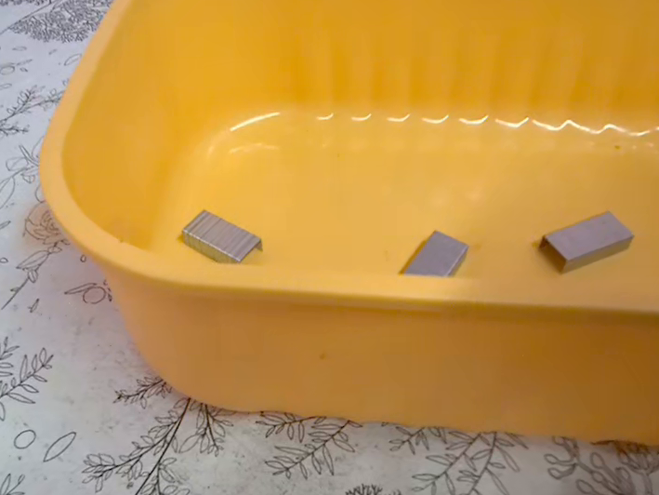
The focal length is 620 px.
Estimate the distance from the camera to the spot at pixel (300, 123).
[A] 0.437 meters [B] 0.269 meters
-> [B] 0.269 meters
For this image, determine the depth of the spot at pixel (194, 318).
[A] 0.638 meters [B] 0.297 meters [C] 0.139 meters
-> [C] 0.139 meters
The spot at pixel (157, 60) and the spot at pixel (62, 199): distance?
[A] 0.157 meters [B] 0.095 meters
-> [B] 0.095 meters
